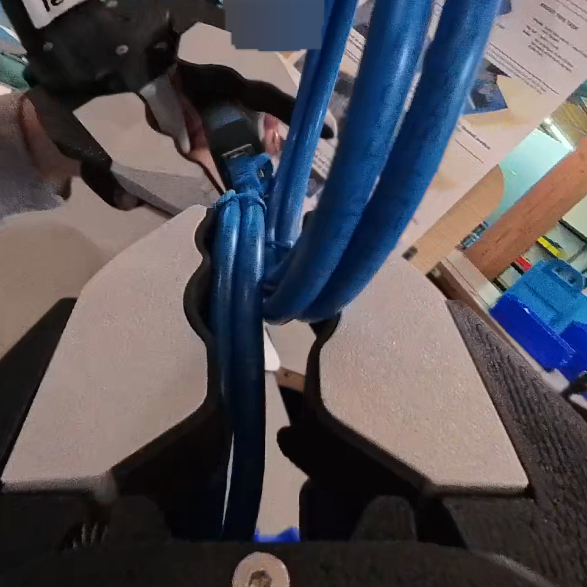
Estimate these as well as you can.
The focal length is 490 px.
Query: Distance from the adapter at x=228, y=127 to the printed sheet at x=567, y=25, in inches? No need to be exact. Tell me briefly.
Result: roughly 20 inches
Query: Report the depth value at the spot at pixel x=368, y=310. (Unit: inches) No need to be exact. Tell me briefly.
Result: Roughly 4 inches.
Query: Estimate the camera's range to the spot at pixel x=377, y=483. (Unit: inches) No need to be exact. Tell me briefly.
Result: I'd say 3 inches.
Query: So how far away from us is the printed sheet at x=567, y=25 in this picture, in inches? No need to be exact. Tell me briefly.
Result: 21 inches, roughly.
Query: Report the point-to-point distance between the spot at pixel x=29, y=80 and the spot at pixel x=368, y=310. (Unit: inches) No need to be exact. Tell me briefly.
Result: approx 8 inches
